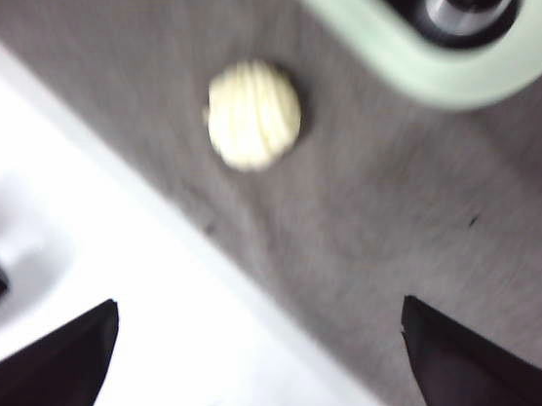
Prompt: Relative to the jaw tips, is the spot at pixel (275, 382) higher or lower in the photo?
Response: Lower.

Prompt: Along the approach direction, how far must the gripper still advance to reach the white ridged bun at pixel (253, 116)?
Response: 136 mm forward.

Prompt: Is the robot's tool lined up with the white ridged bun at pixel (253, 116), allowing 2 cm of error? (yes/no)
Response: no

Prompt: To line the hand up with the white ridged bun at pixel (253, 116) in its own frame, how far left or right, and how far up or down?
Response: 4 mm left; 32 mm up.

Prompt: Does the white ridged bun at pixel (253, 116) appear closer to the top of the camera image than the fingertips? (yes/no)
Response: Yes.

